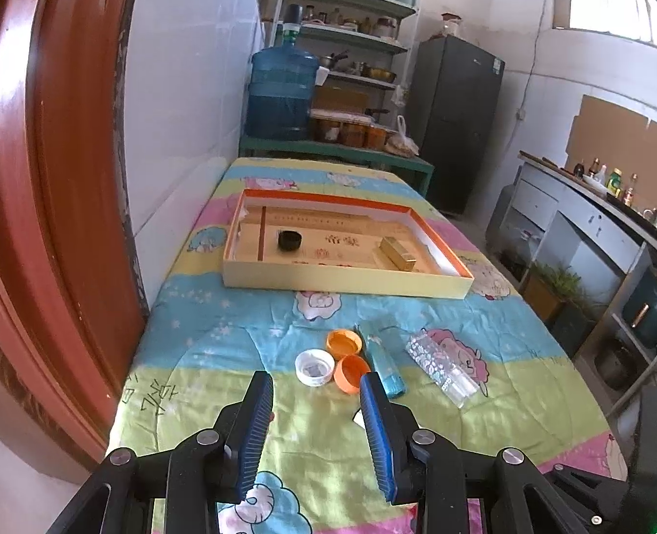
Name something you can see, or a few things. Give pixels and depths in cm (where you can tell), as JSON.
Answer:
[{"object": "black cap", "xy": [289, 240], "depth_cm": 39.5}, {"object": "water jug", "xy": [282, 92]}, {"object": "gold box", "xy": [397, 253], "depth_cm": 39.9}, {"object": "white cap", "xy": [313, 367], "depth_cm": 22.9}, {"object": "cream tray", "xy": [343, 285], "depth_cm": 32.6}]

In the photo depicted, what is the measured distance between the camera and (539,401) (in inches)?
9.34

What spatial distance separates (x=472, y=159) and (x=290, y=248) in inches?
91.66

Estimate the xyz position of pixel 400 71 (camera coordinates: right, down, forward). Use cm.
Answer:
(57.3, -156.2, 196.3)

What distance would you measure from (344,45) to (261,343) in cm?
254.5

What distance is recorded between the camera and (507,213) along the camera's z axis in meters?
1.501

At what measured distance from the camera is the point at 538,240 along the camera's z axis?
137.5 cm

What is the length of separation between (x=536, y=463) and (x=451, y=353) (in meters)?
0.143

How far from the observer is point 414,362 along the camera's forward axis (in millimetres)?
262

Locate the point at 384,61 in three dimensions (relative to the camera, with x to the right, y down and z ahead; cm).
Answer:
(47.6, -175.4, 207.5)

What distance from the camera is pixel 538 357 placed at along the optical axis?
0.975 ft

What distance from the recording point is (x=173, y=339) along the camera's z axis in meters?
0.232

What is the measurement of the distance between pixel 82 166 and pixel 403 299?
1.084 ft

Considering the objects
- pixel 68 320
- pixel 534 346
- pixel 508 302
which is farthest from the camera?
pixel 508 302

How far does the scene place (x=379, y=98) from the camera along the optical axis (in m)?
2.204

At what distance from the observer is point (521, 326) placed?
13.66 inches

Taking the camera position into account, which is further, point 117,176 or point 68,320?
point 117,176

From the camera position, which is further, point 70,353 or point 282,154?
point 282,154
